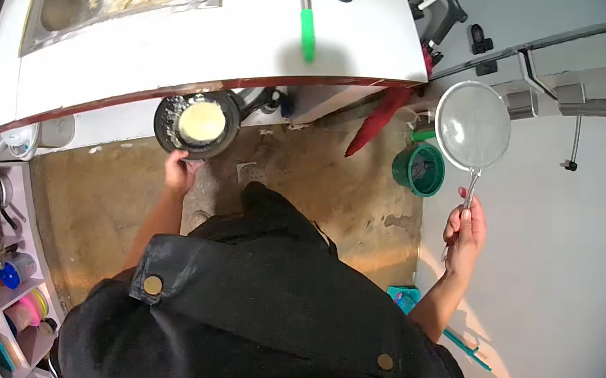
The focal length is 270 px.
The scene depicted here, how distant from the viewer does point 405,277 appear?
1.555 metres

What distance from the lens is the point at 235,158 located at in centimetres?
123.4

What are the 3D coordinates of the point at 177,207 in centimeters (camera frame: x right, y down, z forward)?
(-24.6, 4.0, 48.4)

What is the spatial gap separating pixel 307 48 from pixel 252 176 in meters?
0.894

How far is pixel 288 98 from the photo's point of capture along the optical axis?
1171mm

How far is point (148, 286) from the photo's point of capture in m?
0.175

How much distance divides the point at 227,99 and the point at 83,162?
1044mm

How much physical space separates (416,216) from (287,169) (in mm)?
860

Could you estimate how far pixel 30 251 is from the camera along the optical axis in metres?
0.859

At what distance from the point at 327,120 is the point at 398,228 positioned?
0.746 meters

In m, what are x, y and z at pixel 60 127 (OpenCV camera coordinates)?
(-1.058, -0.268, 0.780)

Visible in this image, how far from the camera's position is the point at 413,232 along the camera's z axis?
4.999ft

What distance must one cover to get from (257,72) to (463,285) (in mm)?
465

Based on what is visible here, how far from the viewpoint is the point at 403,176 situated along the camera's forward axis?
1.474 meters

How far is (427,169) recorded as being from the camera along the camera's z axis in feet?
4.109

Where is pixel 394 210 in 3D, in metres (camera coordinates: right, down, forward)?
(0.533, 0.126, 1.474)

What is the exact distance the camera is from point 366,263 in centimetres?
148.1

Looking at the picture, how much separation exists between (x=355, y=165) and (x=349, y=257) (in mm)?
540
